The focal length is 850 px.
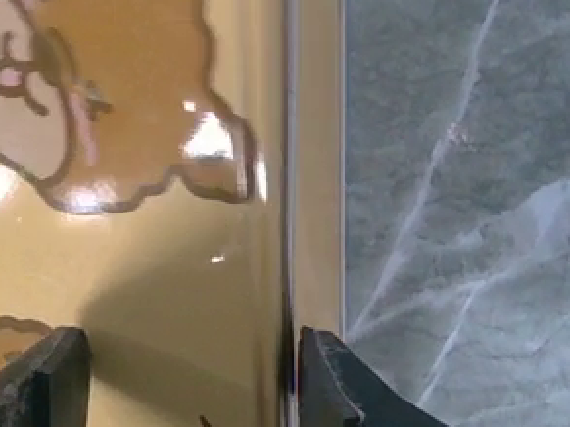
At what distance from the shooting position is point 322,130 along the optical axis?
0.578ft

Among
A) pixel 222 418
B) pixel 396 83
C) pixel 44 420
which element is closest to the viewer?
pixel 44 420

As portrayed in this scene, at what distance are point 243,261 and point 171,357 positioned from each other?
0.075ft

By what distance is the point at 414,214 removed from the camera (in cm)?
19.8

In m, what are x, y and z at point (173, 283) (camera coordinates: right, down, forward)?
(-0.020, 0.012, 0.146)

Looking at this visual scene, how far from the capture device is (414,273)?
0.20 meters

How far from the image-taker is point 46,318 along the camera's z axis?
0.15m

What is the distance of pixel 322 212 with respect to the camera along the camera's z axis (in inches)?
7.01

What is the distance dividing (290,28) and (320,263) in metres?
0.06

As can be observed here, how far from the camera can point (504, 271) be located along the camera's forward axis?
195 millimetres

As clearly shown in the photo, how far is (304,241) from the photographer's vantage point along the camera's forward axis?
0.16 m

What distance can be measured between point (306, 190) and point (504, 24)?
0.198 feet

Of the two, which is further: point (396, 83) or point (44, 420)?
point (396, 83)

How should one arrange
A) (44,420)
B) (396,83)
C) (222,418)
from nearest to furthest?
(44,420), (222,418), (396,83)

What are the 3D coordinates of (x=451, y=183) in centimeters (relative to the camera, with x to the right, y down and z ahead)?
(3.7, -0.7, 19.5)

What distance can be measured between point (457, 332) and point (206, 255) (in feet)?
0.26

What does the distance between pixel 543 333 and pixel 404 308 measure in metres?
0.03

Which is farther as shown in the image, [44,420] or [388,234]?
[388,234]

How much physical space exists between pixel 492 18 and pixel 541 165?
34 mm

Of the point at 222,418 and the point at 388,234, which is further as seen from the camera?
the point at 388,234

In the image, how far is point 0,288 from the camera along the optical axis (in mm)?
155

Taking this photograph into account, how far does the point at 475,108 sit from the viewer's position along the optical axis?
191 mm

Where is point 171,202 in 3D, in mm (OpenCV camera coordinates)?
(-20, -2, 144)
